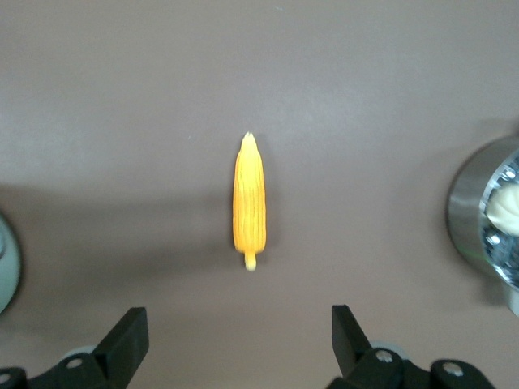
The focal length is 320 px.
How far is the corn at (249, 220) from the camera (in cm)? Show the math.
True size ≈ 21.4 cm
Edges: (249, 132), (249, 271)
Size in pixels = 271 − 132 = 139 px
Depth = focal length × true size ÷ size in pixels = 320 × 21.4 ÷ 139 = 49.3 cm
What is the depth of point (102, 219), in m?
0.503
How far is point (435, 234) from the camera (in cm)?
50.7
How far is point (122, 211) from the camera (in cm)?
50.1
